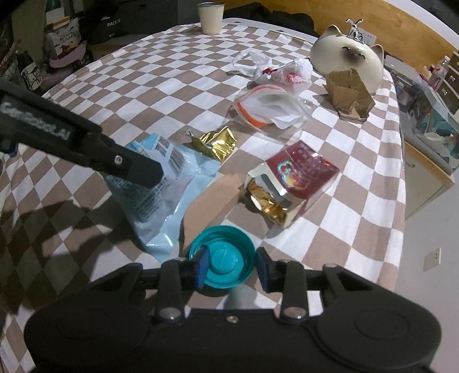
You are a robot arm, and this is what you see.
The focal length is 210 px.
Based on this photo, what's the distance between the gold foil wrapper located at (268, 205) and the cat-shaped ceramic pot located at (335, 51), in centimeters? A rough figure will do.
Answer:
The distance is about 38 centimeters.
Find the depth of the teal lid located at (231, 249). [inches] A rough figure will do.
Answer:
Around 6 inches.
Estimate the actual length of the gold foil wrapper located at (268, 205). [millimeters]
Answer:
Around 46 millimeters, longest side.
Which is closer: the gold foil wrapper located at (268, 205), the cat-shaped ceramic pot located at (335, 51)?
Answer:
The gold foil wrapper, I think.
